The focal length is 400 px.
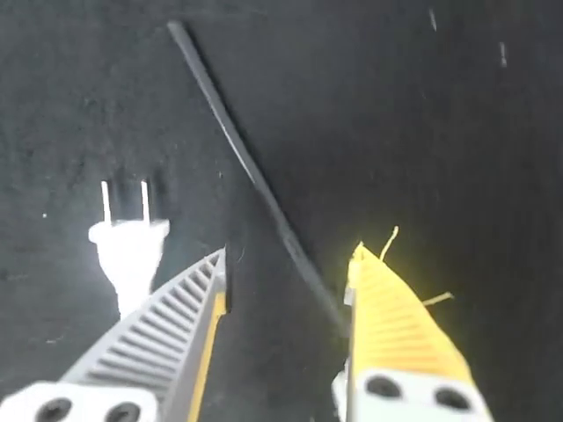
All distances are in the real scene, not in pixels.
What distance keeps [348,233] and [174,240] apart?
0.204ft

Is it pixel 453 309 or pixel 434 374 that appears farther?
pixel 453 309

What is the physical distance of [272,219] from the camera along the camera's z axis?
14.1 cm

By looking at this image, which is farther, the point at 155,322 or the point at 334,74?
the point at 334,74

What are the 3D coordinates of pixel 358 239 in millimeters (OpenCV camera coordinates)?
(32, 13, 147)

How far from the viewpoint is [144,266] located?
13.6cm

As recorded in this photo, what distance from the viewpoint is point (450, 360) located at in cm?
8.2

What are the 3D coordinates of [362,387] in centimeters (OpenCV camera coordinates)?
(1.7, 3.3, 7.4)

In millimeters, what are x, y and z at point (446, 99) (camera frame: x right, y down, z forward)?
(59, -36, 136)

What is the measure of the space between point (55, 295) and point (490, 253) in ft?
0.52

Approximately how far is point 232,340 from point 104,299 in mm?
49

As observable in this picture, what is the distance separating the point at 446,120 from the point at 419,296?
66 mm

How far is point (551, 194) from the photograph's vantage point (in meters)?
0.15

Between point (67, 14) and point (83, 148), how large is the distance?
0.132 ft

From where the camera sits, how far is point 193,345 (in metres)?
0.09

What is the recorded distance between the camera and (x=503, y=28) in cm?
13.2

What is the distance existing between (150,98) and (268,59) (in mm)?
40

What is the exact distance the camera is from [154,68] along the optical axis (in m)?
0.13

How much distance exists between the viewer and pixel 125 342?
87mm

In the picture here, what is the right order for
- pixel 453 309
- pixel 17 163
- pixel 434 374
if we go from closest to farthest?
1. pixel 434 374
2. pixel 17 163
3. pixel 453 309

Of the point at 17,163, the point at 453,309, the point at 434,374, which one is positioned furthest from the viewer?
the point at 453,309

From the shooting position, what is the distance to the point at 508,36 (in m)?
0.13
